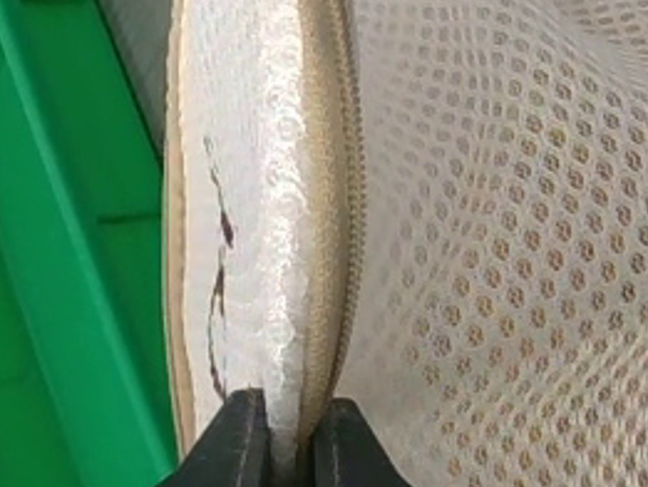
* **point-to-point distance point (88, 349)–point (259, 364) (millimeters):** 465
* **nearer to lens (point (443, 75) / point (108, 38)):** point (443, 75)
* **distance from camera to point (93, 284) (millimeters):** 418
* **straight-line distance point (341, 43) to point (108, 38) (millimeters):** 398
